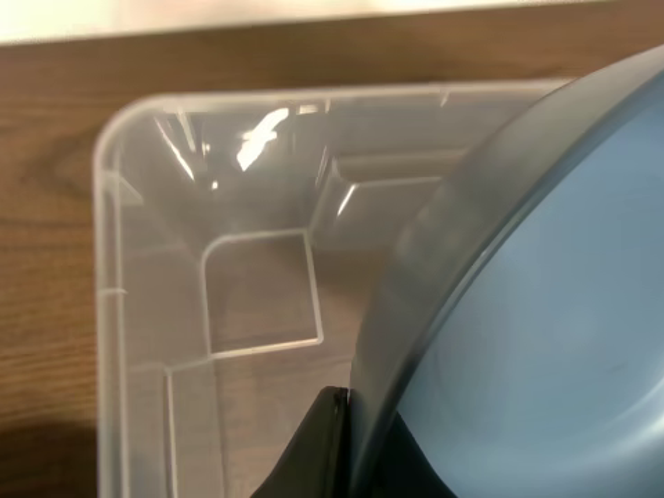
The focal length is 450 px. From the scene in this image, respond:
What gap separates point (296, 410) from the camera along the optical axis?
0.886 ft

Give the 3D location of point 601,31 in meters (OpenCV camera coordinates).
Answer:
(0.243, -0.197, 0.395)

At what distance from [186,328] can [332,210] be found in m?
0.111

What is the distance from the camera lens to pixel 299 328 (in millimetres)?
283

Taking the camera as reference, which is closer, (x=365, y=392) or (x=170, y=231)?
(x=365, y=392)

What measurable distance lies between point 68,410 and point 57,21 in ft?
0.843

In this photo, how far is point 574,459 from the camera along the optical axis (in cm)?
14.1

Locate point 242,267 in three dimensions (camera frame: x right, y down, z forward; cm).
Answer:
(-5.7, 1.2, 28.8)

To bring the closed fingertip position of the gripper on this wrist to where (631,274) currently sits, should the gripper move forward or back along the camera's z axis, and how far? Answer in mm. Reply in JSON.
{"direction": "forward", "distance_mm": 29}

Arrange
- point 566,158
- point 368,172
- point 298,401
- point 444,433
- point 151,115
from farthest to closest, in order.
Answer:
point 298,401
point 368,172
point 151,115
point 444,433
point 566,158

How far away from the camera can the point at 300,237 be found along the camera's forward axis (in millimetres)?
297

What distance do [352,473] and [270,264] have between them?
0.768 feet

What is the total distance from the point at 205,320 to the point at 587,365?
0.211 meters

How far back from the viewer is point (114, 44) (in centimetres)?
32.2

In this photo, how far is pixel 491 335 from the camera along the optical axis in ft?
0.401

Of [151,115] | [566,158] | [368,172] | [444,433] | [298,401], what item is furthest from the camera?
[298,401]

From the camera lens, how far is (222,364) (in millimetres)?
272

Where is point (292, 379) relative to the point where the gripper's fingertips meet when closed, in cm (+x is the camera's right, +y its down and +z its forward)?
(-2.6, 4.6, 17.9)

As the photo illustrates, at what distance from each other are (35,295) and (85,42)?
0.181 metres

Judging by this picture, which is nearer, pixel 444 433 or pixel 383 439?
pixel 383 439

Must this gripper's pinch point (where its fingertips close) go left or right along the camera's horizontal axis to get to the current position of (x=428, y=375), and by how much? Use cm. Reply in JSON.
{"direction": "right", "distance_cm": 2.4}

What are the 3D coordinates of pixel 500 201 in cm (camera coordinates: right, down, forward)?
(2.5, -0.7, 6.7)

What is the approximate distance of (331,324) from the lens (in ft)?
0.937

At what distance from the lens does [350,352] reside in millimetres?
283

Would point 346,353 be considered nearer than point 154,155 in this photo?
No

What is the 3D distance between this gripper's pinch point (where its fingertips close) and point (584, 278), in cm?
7.7

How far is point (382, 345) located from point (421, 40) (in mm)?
347
